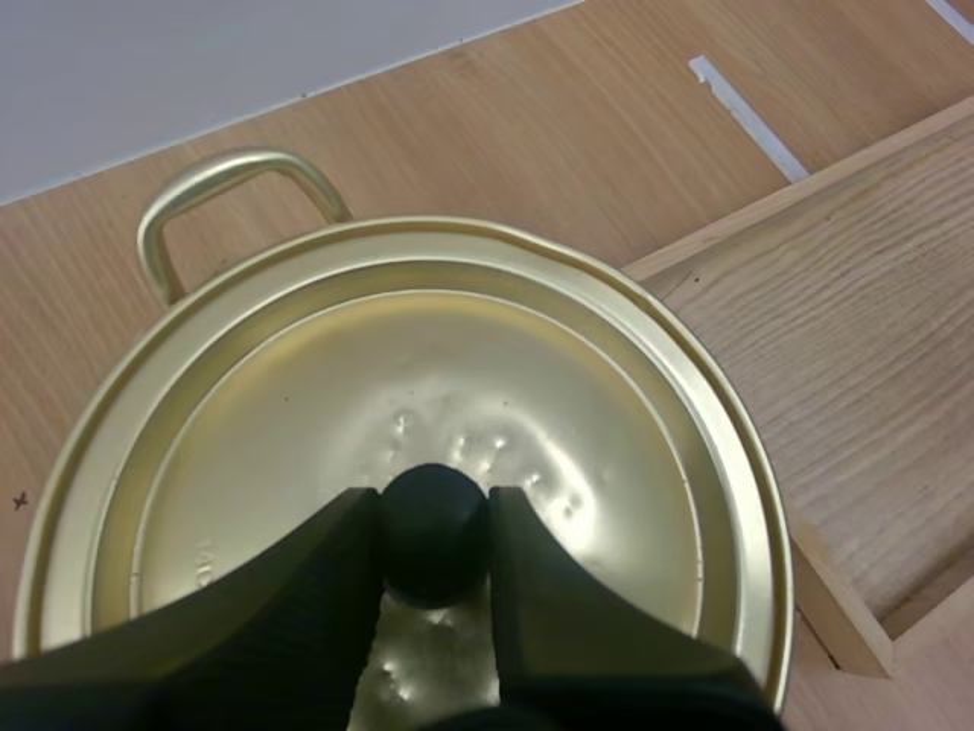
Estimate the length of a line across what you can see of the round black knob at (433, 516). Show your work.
Physical span ≈ 2.8 cm
Opposite edges: (429, 463), (442, 607)
Apparent span = √((442 - 429)² + (607 - 463)²) = 145 px
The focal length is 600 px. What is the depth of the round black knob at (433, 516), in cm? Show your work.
Depth = focal length × physical span / apparent span = 600 × 2.8 / 145 = 11.6 cm
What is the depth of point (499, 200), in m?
0.258
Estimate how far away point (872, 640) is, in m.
0.186
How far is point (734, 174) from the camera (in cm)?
27.8
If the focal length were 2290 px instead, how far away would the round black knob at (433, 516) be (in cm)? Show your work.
Depth = focal length × physical span / apparent span = 2290 × 2.8 / 145 = 44.2 cm
